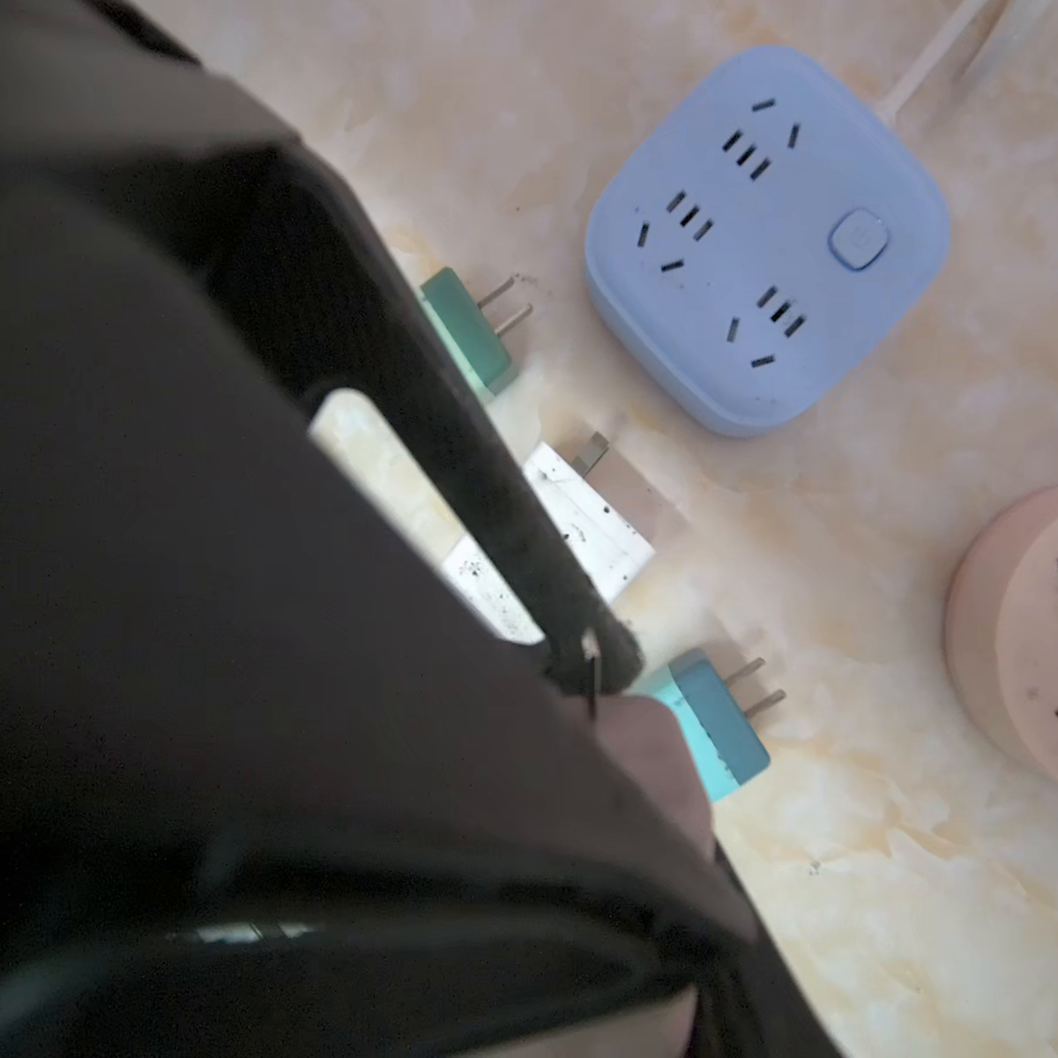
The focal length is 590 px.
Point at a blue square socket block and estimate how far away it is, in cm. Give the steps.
Location: (771, 218)
Edge pixels: (652, 134), (869, 351)
Apparent size = √((869 − 652)² + (351 − 134)²) = 307 px
Actual size ≈ 9.7 cm
Depth = focal length × actual size / apparent size = 590 × 9.7 / 307 = 18.6 cm
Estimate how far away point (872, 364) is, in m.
0.22
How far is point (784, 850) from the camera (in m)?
0.22
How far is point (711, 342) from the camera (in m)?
0.19
